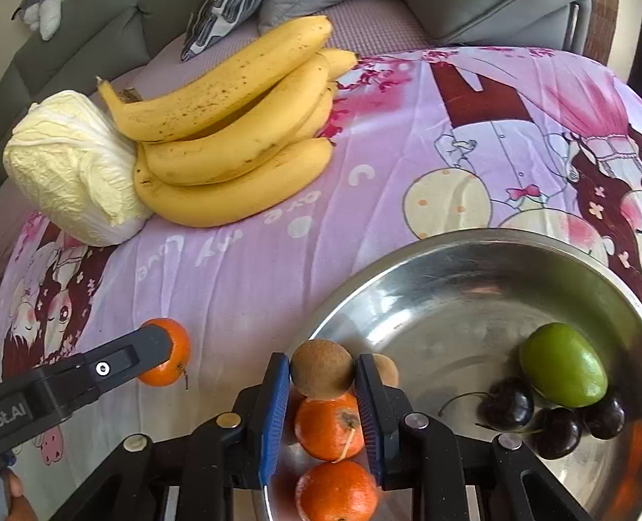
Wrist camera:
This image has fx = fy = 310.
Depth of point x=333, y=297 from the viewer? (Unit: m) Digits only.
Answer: 0.153
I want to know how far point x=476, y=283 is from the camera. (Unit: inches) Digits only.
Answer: 6.1
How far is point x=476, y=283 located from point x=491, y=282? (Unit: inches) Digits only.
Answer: 0.3
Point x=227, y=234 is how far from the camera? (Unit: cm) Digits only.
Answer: 23.5
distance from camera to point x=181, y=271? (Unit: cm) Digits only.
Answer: 22.9
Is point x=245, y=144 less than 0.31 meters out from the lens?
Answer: Yes.
